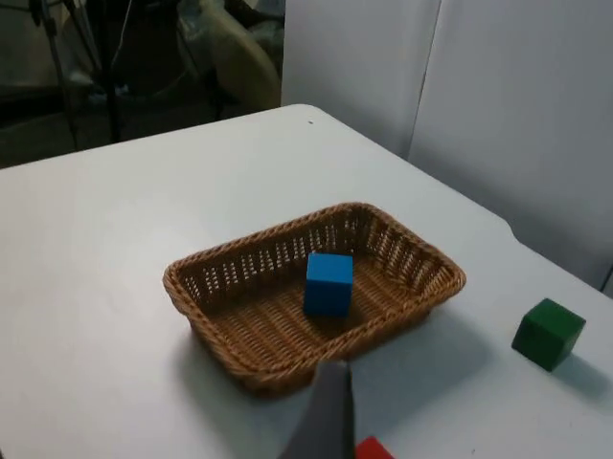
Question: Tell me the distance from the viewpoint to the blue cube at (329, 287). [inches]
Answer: Its depth is about 24.8 inches.

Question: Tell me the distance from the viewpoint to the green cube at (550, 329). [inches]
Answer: Its depth is about 24.4 inches.

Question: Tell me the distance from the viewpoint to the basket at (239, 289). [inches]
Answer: Its depth is about 26.6 inches.

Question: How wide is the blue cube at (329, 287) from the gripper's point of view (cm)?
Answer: Best guess: 5.0 centimetres.

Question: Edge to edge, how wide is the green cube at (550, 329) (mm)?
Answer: Something like 63 millimetres.

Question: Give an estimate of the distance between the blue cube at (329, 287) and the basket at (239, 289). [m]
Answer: Best guess: 0.112 metres.

